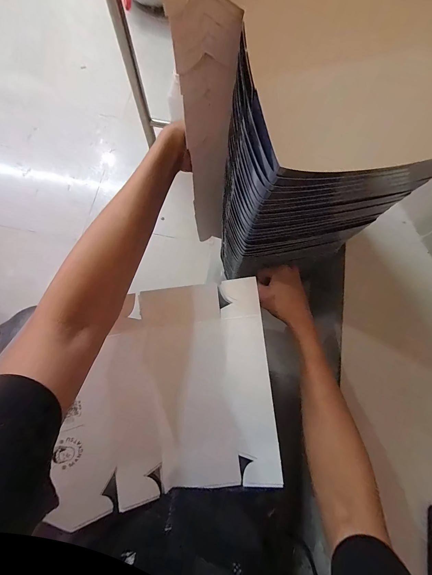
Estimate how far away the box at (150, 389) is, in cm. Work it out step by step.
Edges: (255, 278), (47, 523)
Actual span ~ 44.2 cm
Span in pixels = sqrt((255 - 47)**2 + (523 - 278)**2) = 321 px
Focal length ~ 270 px
Distance from the camera = focal length * actual span / span in pixels = 270 * 44.2 / 321 = 37.2 cm
